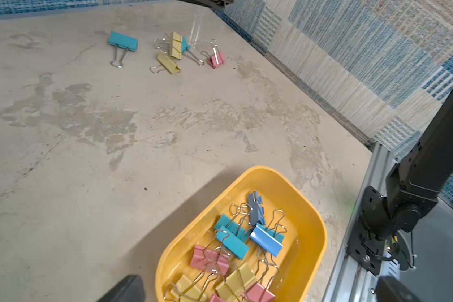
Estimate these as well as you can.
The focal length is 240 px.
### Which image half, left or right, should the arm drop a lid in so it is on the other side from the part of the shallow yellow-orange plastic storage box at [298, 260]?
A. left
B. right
A

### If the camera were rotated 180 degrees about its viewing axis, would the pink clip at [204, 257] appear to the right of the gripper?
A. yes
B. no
A

